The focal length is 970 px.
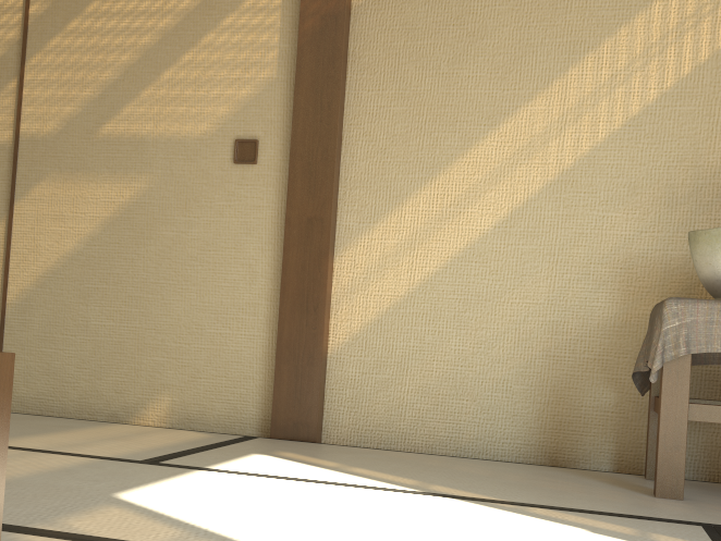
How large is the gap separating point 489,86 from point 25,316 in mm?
2168

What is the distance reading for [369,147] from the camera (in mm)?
3829

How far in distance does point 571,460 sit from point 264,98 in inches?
73.3

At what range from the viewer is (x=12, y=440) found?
3.07m

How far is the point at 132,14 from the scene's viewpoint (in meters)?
4.12

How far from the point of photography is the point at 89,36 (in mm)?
4152

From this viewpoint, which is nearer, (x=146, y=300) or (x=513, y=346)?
(x=513, y=346)

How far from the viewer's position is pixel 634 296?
140 inches

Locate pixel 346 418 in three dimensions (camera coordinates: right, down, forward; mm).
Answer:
(-54, 578, 3752)

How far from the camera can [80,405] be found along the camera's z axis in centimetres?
402

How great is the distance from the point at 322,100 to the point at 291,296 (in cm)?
78

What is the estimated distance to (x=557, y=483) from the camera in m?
3.01

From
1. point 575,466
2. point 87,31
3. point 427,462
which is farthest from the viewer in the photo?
point 87,31

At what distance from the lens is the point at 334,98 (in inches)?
150

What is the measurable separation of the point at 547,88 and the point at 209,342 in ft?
5.41

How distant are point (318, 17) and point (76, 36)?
1.11 m

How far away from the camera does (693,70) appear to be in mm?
3588

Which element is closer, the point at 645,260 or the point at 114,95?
the point at 645,260

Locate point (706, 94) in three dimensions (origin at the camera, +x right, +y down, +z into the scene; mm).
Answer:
(1237, -631, 3569)

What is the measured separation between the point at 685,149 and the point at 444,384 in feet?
4.00

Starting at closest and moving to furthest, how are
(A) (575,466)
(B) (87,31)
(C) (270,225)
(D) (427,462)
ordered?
1. (D) (427,462)
2. (A) (575,466)
3. (C) (270,225)
4. (B) (87,31)

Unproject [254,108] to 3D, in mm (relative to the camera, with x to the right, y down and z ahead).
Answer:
(-435, -662, 3957)

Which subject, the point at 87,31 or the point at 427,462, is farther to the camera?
the point at 87,31
